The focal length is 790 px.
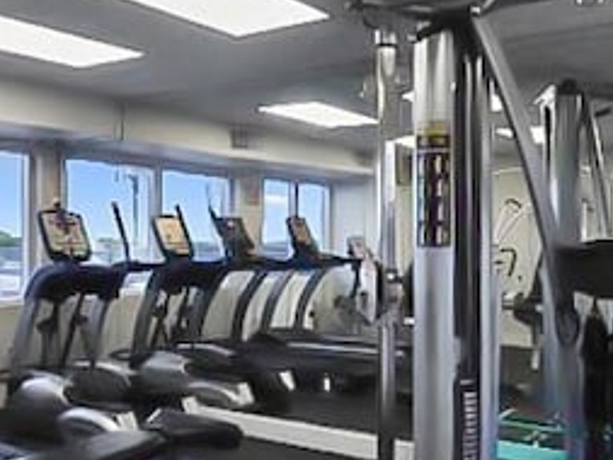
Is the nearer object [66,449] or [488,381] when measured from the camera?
[66,449]

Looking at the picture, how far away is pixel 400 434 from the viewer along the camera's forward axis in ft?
15.0

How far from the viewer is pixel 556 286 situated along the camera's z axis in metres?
3.33

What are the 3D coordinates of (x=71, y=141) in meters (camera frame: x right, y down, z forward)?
(-1.94, -0.71, 6.46)

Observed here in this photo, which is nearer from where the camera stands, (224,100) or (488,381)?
(488,381)

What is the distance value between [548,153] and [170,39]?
221cm

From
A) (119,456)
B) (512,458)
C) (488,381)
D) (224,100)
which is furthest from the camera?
(224,100)

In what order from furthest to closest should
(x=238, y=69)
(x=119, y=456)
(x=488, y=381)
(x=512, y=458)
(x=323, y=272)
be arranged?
1. (x=323, y=272)
2. (x=238, y=69)
3. (x=512, y=458)
4. (x=488, y=381)
5. (x=119, y=456)

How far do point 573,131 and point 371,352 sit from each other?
2.33 metres

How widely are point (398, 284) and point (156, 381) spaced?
105 inches

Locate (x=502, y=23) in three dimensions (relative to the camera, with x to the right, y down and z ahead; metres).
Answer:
(0.99, -1.04, 4.37)

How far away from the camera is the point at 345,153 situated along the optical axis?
856 centimetres

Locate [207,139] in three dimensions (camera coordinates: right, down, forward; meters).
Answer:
(-0.90, -0.78, 7.11)

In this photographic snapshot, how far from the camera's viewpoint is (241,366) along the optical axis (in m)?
5.48

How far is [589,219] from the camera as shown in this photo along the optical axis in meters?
4.65

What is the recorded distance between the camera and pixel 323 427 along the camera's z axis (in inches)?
187

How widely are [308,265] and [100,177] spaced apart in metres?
2.04

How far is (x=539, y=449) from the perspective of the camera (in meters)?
3.82

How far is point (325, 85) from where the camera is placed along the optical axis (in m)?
5.77

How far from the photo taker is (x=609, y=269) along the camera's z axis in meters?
3.24

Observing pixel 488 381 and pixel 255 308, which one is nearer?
pixel 488 381

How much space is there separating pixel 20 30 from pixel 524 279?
11.5ft

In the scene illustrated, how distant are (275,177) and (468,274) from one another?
18.8 ft
